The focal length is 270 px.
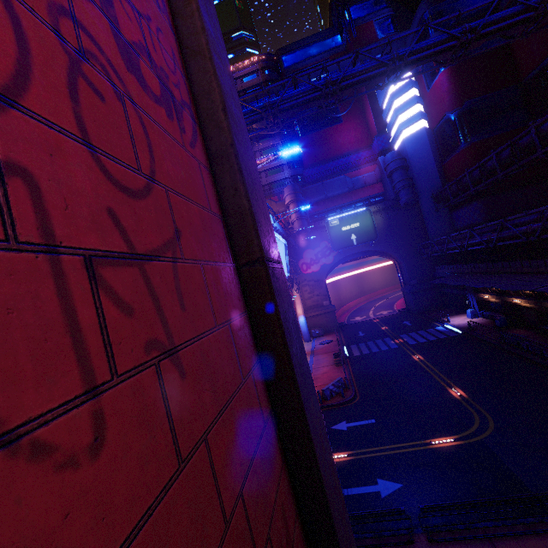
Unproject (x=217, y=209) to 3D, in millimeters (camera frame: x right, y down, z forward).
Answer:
(-564, -651, 2758)

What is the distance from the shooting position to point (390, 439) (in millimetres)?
15766

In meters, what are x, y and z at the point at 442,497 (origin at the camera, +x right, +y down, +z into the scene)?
(6.97, 9.27, 11.34)

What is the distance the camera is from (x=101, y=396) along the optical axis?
950 mm

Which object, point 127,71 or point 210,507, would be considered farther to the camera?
point 127,71

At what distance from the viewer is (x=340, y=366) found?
28906mm

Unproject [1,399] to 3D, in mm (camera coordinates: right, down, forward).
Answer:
(-677, 311, 680)

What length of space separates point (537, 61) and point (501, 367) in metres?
34.5

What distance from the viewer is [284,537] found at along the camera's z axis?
7.28 feet

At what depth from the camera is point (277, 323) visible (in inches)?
109

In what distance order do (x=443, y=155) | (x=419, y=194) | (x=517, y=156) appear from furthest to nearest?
(x=419, y=194), (x=443, y=155), (x=517, y=156)

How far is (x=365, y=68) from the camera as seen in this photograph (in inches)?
821

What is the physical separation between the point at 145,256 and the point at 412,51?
27320 millimetres

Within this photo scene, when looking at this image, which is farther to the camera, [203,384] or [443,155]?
[443,155]

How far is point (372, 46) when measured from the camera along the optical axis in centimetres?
2078

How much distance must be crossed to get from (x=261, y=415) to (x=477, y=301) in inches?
1552

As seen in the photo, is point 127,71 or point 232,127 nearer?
point 127,71

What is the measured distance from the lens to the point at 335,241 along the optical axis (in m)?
45.8

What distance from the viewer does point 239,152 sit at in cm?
295

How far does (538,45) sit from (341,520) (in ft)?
157

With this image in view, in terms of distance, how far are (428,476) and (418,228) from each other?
3920cm

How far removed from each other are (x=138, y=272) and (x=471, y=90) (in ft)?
155

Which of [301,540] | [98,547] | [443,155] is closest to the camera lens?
[98,547]
